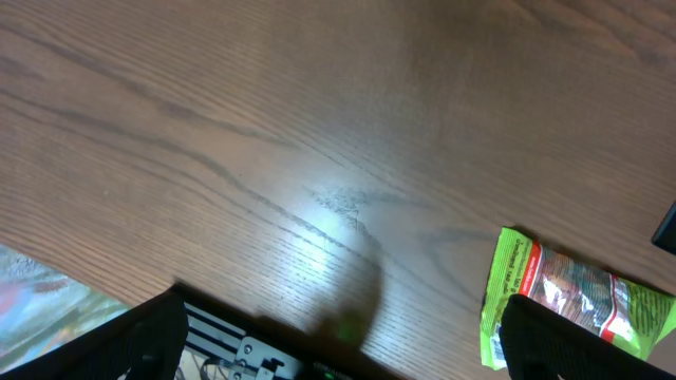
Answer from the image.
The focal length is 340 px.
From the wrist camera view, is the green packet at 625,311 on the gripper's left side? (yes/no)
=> No
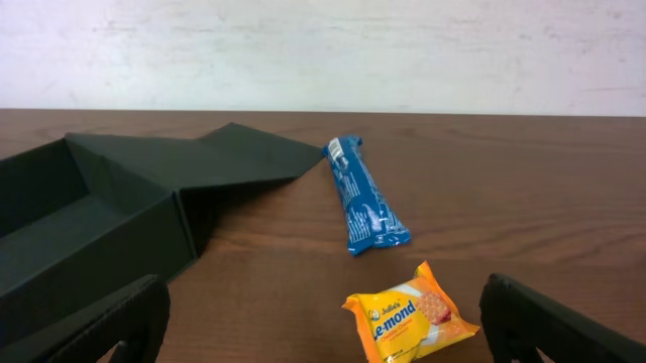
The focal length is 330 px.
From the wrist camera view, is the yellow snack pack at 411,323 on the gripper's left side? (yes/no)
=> No
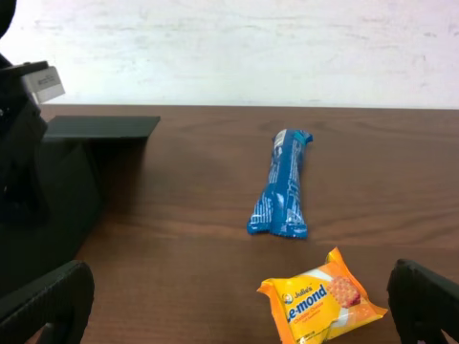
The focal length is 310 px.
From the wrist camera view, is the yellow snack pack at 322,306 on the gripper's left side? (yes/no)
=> No
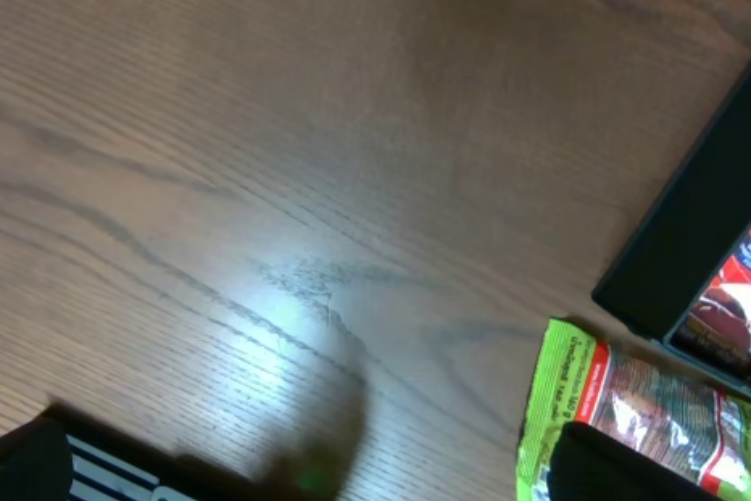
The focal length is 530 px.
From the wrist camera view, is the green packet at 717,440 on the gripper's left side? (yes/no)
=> No
